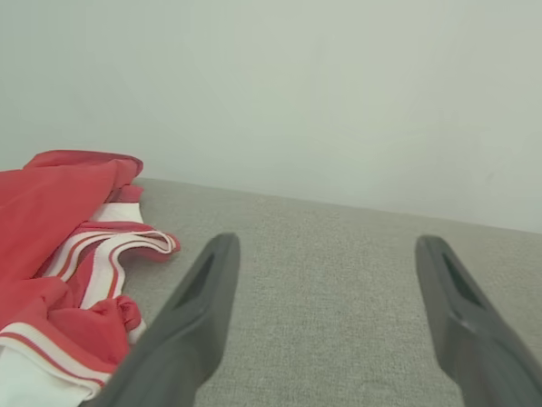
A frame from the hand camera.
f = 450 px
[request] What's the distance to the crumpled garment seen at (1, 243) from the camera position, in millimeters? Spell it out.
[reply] two hundred ninety-four millimetres
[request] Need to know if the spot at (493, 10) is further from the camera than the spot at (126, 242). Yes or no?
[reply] yes
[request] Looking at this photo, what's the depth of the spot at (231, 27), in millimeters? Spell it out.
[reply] five hundred eighty-nine millimetres
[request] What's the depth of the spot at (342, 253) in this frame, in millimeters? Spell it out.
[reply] three hundred sixty-two millimetres
